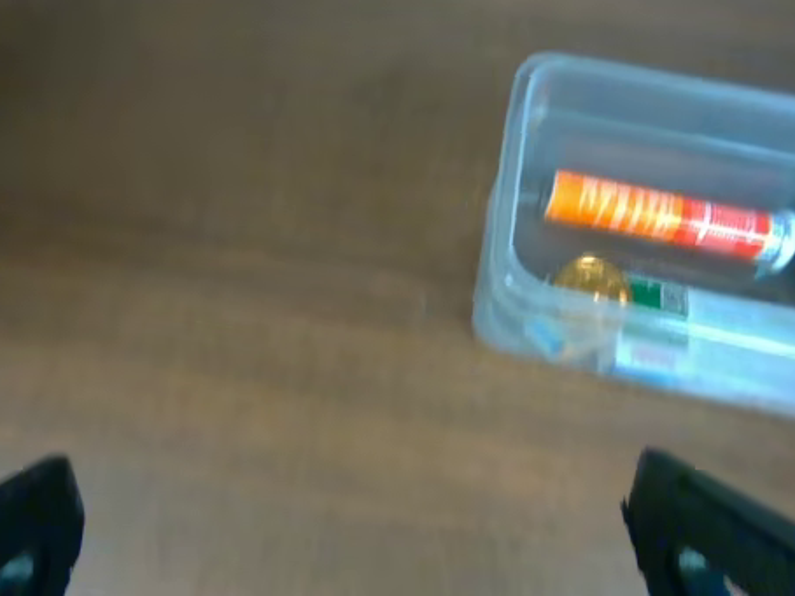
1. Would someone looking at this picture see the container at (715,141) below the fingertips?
no
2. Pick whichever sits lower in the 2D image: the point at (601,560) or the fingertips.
the point at (601,560)
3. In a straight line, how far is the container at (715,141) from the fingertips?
0.297 m
